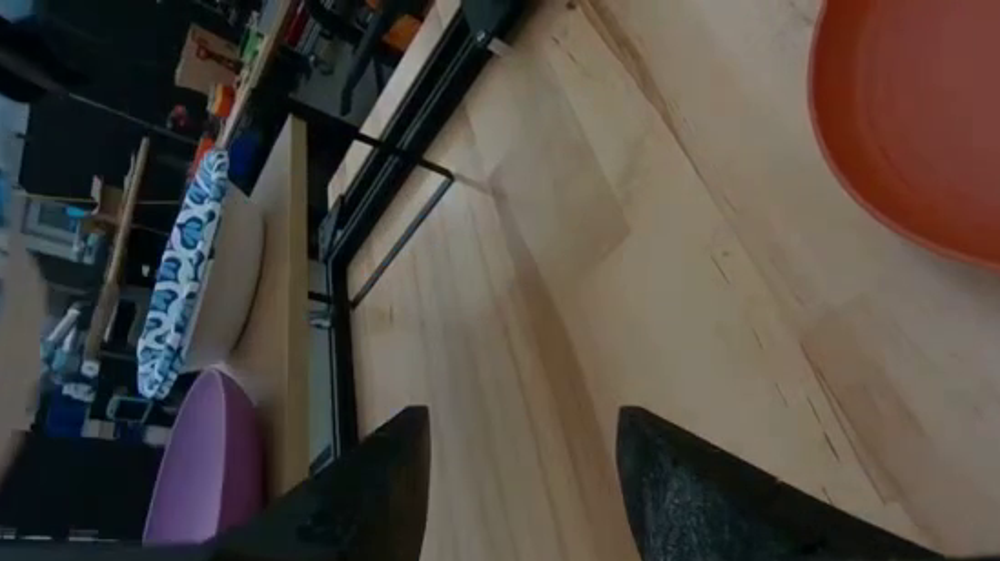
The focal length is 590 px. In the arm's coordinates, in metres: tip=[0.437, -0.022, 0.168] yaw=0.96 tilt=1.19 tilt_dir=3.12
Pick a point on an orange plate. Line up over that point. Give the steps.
Orange plate: at (933, 70)
Spot straight below the gripper: (932, 541)
Offset right in the picture ≈ 0.064 m
Offset up in the picture ≈ 0.160 m
Picture right, in the arm's axes = (cos(yaw), sin(yaw)) = (cos(0.96), sin(0.96)) = (0.574, 0.819)
Picture up, in the arm's axes = (-sin(yaw), cos(yaw)) = (-0.819, 0.574)
Move = offset right × picture right + offset up × picture up = 0.064 × (0.574, 0.819) + 0.160 × (-0.819, 0.574) = (-0.094, 0.144) m
Goal = tip + move = (0.437, -0.022) + (-0.094, 0.144) = (0.343, 0.122) m
Distance to move = √((-0.094)² + 0.144²) = 0.172 m
Lined up to begin with (within 0.02 m)? 0.172 ≥ 0.02, so no
